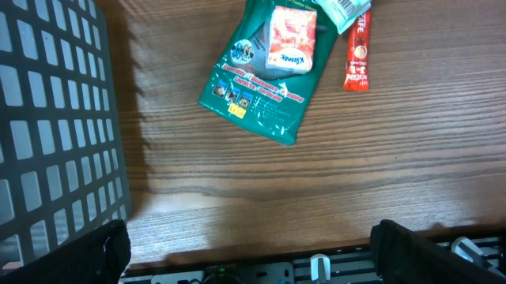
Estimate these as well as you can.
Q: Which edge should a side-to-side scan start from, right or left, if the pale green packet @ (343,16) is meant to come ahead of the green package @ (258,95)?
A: Right.
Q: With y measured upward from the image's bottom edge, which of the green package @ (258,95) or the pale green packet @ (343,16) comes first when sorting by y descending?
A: The pale green packet.
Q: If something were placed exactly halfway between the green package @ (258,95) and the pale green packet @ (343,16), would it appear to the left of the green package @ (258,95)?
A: No.
